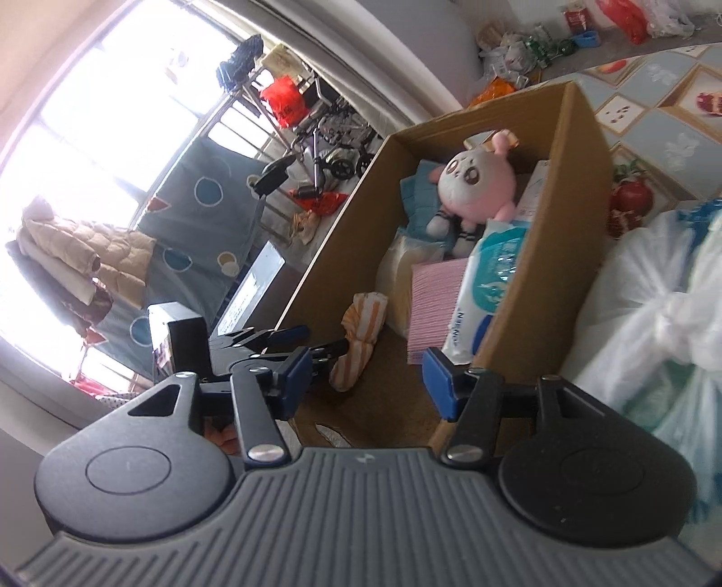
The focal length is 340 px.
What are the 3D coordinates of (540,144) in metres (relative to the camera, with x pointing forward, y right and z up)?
(0.315, 0.193, 0.168)

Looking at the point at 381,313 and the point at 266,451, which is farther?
the point at 381,313

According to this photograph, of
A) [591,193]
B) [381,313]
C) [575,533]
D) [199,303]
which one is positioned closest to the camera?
[575,533]

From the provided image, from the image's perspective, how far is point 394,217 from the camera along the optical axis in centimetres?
46.4

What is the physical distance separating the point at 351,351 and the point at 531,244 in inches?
9.80

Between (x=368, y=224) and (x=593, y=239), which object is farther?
(x=368, y=224)

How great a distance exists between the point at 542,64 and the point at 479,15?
0.41 meters

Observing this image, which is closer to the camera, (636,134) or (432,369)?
(432,369)

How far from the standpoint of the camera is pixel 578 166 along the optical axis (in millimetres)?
219

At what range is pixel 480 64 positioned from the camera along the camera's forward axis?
1359 millimetres

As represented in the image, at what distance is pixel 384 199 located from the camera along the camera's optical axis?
0.45 m

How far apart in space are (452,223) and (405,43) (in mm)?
1254

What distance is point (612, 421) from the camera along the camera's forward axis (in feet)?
0.20

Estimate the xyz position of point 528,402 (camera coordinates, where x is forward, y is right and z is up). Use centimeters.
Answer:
(8.5, 4.5, -3.0)

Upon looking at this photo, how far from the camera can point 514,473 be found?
0.05 m

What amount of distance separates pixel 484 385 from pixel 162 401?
0.295 ft

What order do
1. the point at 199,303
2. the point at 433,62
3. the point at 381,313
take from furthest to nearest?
the point at 199,303 > the point at 433,62 > the point at 381,313

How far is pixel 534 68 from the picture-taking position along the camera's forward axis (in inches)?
51.29

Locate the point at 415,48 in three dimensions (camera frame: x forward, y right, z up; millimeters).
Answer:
(1171, 207, 1067)

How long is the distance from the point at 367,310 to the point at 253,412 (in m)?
0.32

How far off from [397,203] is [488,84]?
1.45 meters

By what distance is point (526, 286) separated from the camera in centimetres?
18.7

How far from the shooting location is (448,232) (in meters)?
0.38
